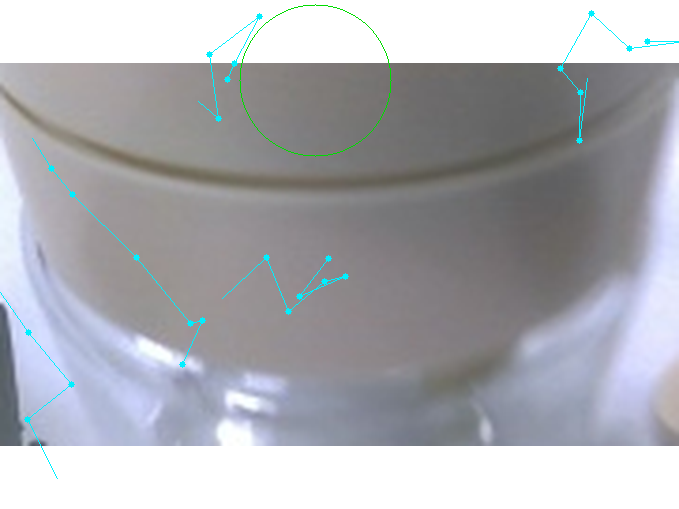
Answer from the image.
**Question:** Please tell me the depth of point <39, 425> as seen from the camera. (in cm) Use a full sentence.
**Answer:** The distance from the camera to point <39, 425> is 16.2 centimeters.

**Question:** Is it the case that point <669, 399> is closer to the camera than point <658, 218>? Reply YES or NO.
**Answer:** YES

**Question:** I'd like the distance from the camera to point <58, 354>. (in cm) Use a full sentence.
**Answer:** Point <58, 354> lies at roughly 17.6 centimeters from the camera.

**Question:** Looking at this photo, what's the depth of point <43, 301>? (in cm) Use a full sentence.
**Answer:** The distance from the camera to point <43, 301> comes out to 18.8 centimeters.

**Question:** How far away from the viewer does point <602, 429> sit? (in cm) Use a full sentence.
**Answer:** The range from the camera to point <602, 429> is 16.0 centimeters.

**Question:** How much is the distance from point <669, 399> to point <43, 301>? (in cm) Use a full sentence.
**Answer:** The estimated distance from point <43, 301> to point <669, 399> is 13.9 centimeters.

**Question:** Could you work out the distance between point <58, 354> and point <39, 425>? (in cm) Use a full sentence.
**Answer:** Measured in 3D, the distance from point <58, 354> to point <39, 425> is 1.9 centimeters.

